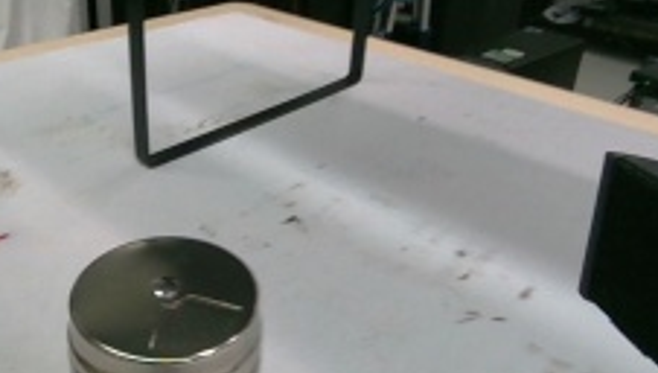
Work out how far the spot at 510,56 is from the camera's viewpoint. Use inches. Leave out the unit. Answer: 65.5
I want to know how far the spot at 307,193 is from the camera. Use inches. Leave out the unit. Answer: 12.9
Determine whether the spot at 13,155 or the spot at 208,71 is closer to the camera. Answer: spot at 13,155
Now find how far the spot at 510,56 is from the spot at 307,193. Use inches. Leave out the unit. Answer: 57.1
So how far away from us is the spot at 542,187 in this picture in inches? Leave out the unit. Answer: 14.1
